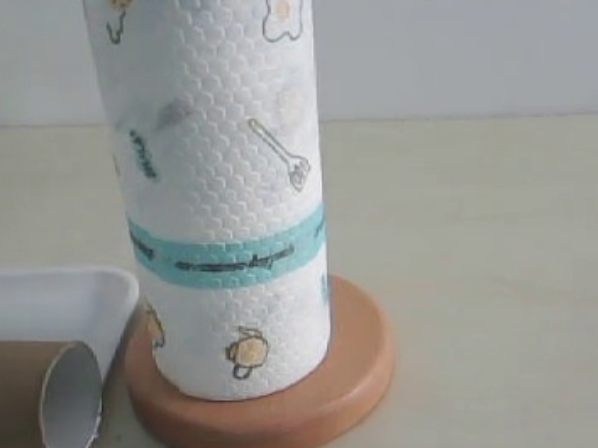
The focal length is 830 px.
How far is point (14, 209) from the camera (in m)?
0.56
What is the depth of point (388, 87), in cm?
65.4
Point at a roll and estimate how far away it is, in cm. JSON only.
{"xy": [197, 12], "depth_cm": 26.2}
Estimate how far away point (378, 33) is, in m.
0.63
